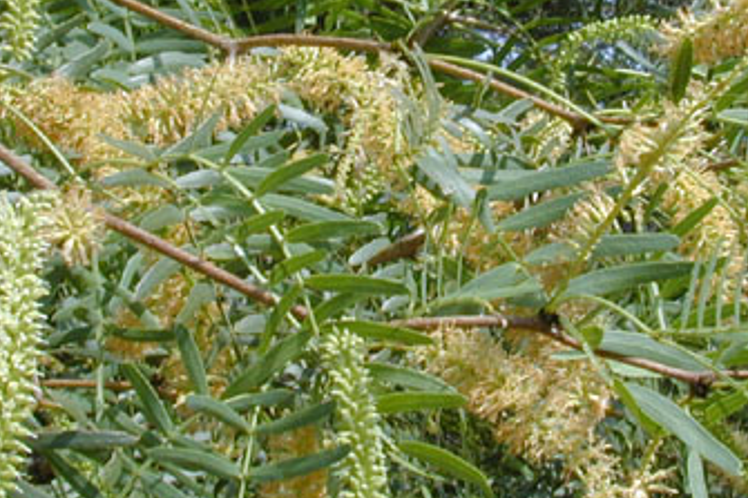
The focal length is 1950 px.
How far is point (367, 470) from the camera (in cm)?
45.6
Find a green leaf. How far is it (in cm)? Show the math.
Pixel: (624, 278)
Endpoints: (557, 300), (693, 266)
Apparent size = √((693 - 557)² + (300 - 266)²) = 140 px
Real size ≈ 3.6 cm
Depth = focal length × real size / apparent size = 1950 × 3.6 / 140 = 50.1 cm
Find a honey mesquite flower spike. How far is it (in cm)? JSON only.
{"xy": [7, 356], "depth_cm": 43.9}
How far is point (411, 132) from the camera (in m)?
0.56
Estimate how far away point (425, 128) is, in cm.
55.9
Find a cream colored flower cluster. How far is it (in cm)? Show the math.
Pixel: (231, 108)
Endpoints: (3, 112), (400, 108)
Apparent size = √((400 - 3)² + (112 - 108)²) = 397 px
Real size ≈ 11.4 cm
Depth = focal length × real size / apparent size = 1950 × 11.4 / 397 = 56.0 cm
